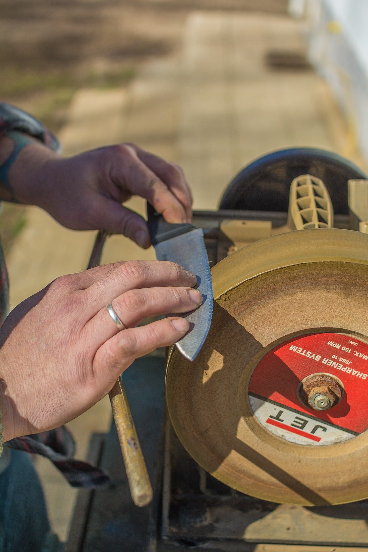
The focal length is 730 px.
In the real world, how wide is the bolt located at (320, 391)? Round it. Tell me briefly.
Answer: The true width of the bolt located at (320, 391) is 4 cm.
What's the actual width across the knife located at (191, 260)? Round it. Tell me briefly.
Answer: To fit around the knife located at (191, 260), the fingers should spread 4 cm.
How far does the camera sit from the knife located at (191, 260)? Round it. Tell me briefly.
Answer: The knife located at (191, 260) has a depth from the camera of 58 cm.
